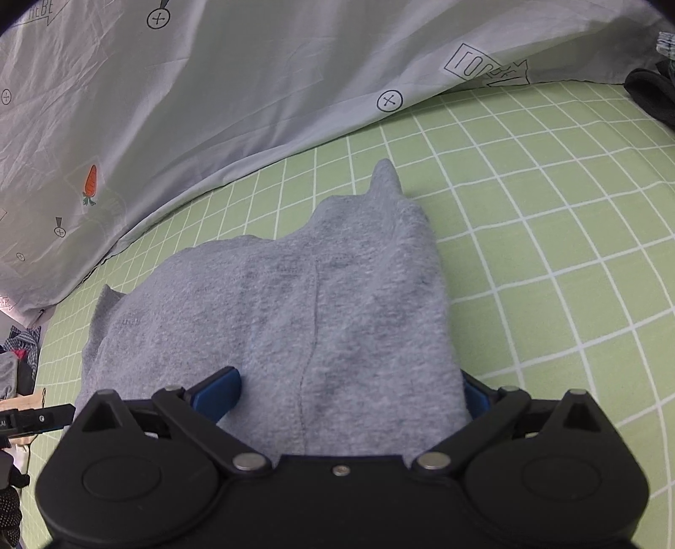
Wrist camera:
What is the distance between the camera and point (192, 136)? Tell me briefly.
It's about 329 mm away.
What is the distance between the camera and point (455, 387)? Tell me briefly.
It's about 92 mm away.
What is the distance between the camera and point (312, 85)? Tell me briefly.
It's about 291 mm away.
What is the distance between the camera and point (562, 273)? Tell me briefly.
It's about 150 mm away.
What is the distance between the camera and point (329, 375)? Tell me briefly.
It's about 105 mm away.
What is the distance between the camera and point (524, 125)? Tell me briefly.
It's about 222 mm away.
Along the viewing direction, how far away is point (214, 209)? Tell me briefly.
It's roughly 344 mm from the lens.
